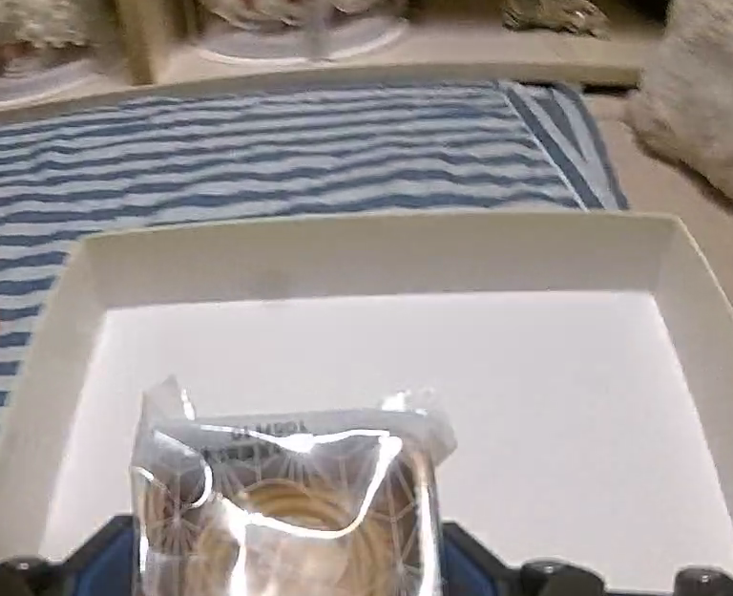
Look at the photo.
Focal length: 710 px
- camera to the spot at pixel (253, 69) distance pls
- approx. 566mm
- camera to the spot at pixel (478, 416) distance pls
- approx. 323mm
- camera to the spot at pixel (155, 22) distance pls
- approx. 547mm
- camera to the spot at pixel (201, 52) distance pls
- approx. 605mm
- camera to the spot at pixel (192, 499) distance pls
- approx. 125mm
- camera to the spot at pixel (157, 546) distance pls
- approx. 119mm
